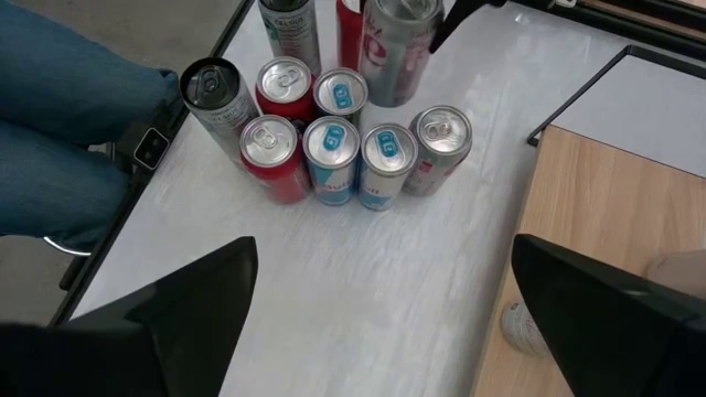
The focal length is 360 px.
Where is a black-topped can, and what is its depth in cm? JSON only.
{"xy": [216, 97], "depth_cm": 31.3}
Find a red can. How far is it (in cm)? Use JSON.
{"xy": [270, 142], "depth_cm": 33.7}
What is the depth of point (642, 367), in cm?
6.5
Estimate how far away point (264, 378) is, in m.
0.395
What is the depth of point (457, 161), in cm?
35.4
